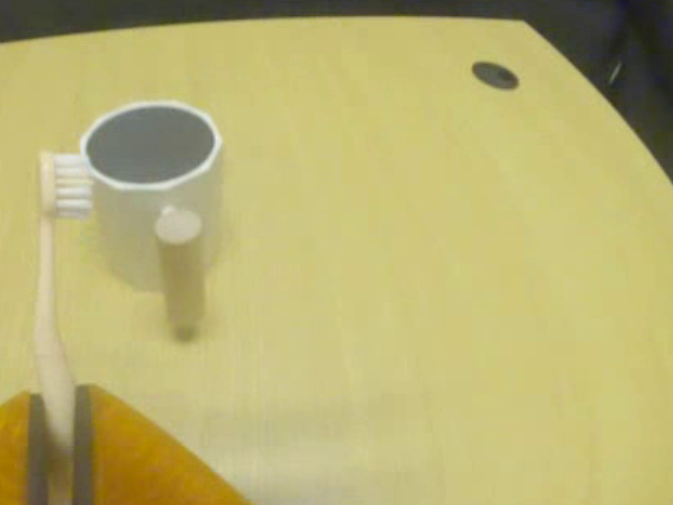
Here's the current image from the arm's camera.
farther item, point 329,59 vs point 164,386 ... point 329,59
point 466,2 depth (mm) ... 673
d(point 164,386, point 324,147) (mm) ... 254
